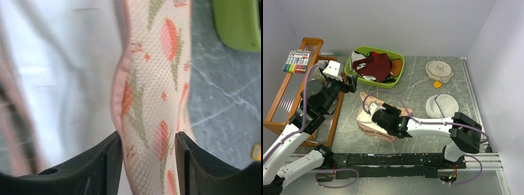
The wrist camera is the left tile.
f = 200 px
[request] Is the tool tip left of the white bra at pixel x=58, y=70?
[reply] nope
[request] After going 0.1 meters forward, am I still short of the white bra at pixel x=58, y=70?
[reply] nope
